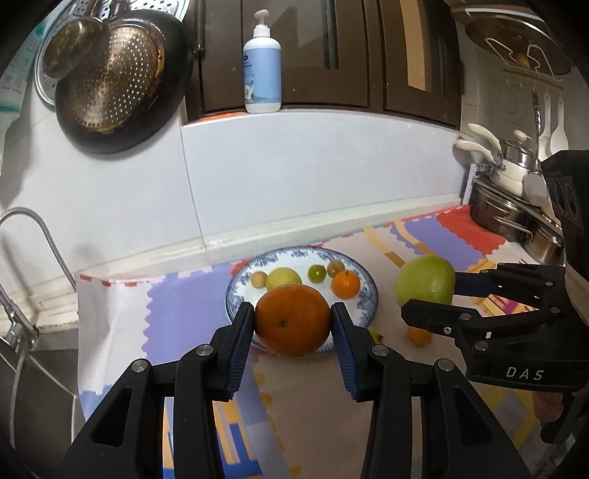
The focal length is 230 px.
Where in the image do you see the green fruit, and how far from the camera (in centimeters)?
(425,279), 13.0 centimeters

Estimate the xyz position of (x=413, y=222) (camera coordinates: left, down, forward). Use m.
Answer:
(-0.293, -0.067, 0.485)

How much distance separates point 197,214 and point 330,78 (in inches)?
14.06

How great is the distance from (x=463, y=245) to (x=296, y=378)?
0.47m

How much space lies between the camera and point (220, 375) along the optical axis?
67 millimetres

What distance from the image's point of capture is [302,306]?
10.9 centimetres

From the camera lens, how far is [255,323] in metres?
0.11

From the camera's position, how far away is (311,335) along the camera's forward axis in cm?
10.6

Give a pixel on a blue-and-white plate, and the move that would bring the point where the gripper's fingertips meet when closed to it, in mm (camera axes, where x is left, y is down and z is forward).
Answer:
(368, 306), offset (-104, 41, 159)

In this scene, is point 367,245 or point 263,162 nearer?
point 263,162

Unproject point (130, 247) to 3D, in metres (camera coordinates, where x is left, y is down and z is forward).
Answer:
(0.279, -0.006, 0.320)

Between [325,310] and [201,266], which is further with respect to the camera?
[201,266]

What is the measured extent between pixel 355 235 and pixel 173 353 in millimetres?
381

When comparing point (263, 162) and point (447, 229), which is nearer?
point (263, 162)

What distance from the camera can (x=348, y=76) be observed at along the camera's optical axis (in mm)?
348

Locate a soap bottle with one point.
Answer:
(261,66)

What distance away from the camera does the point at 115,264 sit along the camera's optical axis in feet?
1.05

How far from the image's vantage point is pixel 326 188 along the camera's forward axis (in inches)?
15.65

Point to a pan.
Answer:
(110, 81)

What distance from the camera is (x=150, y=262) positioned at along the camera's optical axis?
33.7 cm

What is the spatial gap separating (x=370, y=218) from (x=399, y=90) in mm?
325
